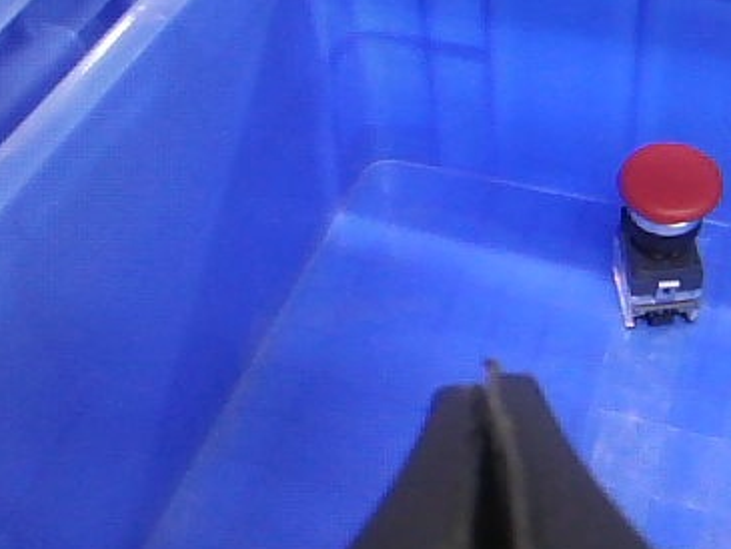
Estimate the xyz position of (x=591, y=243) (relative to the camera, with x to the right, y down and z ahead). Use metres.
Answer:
(0.097, -0.013, 0.416)

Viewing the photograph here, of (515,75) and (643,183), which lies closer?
(643,183)

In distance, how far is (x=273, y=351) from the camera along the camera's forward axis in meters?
0.40

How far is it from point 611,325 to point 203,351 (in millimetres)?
158

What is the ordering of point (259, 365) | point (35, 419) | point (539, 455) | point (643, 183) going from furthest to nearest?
point (259, 365) > point (643, 183) > point (35, 419) > point (539, 455)

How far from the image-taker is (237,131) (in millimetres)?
351

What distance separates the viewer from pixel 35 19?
1.056 feet

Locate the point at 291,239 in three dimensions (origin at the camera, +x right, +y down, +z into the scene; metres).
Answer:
(-0.030, -0.015, 0.410)

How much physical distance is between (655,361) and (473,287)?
8.1 centimetres

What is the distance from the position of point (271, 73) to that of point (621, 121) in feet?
0.47

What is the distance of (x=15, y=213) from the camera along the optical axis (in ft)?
0.85

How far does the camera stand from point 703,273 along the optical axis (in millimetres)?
360

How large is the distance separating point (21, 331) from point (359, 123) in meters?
0.20

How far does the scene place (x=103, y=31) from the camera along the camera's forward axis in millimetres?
356

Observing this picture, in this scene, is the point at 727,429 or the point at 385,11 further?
the point at 385,11

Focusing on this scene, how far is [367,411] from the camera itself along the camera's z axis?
0.38m

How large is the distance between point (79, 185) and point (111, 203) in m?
0.01

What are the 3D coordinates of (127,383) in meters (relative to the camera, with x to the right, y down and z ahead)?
(-0.073, 0.033, 0.323)

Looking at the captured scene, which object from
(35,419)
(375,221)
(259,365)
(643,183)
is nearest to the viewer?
(35,419)

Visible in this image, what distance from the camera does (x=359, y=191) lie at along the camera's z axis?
0.45m

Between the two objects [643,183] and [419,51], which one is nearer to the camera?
[643,183]

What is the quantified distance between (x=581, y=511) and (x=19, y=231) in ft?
0.68

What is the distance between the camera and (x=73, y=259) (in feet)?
0.93
